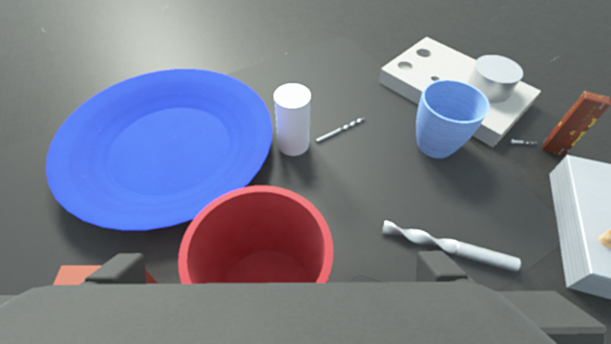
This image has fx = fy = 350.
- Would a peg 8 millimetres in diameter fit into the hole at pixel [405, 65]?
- yes
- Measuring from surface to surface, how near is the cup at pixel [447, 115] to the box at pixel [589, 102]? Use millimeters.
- 71 millimetres
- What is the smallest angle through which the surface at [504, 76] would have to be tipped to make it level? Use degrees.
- 0 degrees
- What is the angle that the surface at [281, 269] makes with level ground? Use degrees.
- 0 degrees
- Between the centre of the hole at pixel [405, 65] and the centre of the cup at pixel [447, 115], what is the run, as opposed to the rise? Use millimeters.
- 97 millimetres
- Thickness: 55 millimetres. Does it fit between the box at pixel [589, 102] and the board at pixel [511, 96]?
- no
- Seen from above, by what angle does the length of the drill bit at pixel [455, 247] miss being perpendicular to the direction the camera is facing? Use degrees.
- 18 degrees
